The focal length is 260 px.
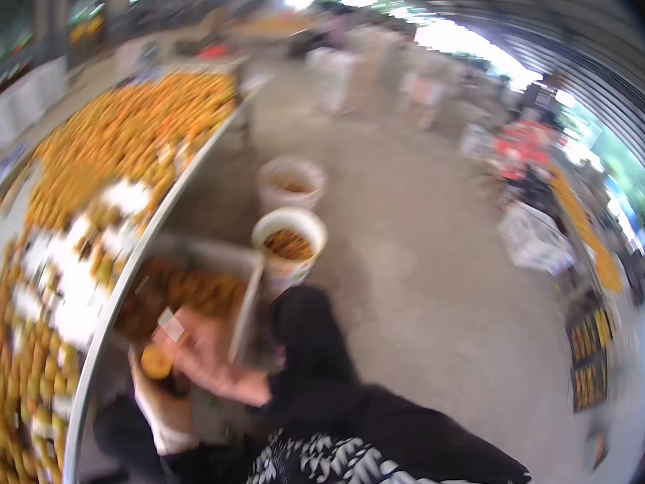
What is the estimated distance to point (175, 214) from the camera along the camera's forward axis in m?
1.083

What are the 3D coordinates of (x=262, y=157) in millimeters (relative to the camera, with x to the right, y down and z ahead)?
(-346, -502, 1463)

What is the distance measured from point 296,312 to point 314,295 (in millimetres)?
49

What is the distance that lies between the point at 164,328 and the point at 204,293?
20.46 inches

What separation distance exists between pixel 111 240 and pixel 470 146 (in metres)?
2.535

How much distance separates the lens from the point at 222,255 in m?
0.762

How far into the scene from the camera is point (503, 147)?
155.0cm

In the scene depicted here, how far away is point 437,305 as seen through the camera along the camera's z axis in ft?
3.560

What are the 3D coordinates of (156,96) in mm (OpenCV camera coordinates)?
(-784, -718, 938)

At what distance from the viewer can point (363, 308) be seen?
0.993 meters

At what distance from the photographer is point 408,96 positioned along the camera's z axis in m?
2.282

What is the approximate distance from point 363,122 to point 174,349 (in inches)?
85.93

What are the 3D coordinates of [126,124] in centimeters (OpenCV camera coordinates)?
(-77.7, -49.0, 76.4)

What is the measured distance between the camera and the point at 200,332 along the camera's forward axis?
0.273 m

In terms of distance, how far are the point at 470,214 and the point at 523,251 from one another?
0.454 meters

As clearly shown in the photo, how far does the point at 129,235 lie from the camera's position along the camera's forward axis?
1.775ft

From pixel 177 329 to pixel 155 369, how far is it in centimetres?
8.8

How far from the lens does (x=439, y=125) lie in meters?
2.256
